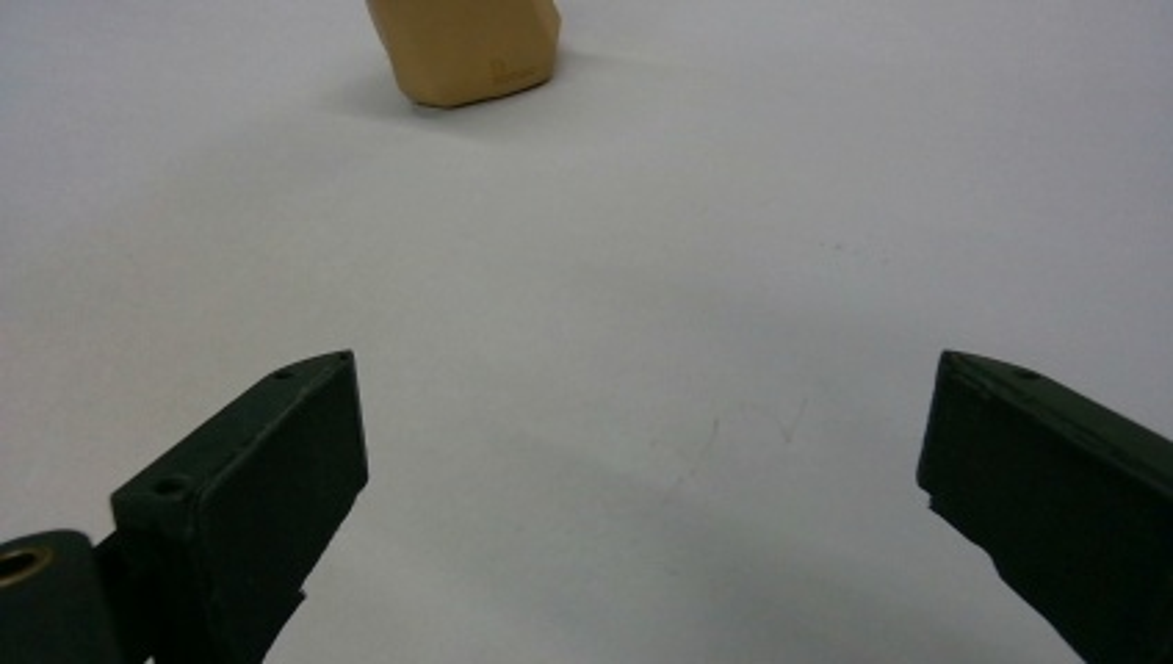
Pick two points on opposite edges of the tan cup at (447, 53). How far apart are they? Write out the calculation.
Physical span ≈ 7.3 cm
Edge pixels: (388, 53), (557, 53)
Span in the image = 557 - 388 = 169 px
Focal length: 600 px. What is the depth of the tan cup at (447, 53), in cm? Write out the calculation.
Depth = focal length · physical span / span in the image = 600 · 7.3 / 169 = 25.9 cm
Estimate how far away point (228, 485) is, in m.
0.060
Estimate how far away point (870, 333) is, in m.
0.171
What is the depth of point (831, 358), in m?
0.167
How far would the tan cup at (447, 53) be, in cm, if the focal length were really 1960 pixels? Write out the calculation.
Depth = focal length · physical span / span in the image = 1960 · 7.3 / 169 = 84.7 cm
